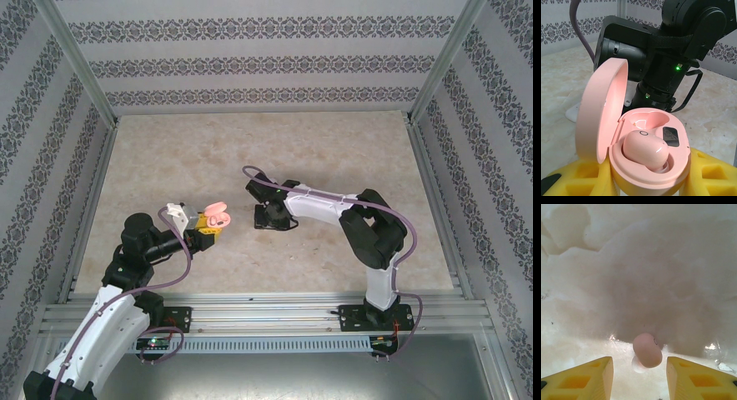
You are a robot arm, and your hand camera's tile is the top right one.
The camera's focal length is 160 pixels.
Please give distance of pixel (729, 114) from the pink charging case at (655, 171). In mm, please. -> About 474 mm.
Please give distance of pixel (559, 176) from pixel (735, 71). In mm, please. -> About 805 mm.
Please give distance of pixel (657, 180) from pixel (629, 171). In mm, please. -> About 12 mm.
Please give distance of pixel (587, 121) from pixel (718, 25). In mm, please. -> About 169 mm.
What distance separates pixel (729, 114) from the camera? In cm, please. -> About 46.3 cm.
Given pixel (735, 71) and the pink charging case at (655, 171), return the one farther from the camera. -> Pixel (735, 71).
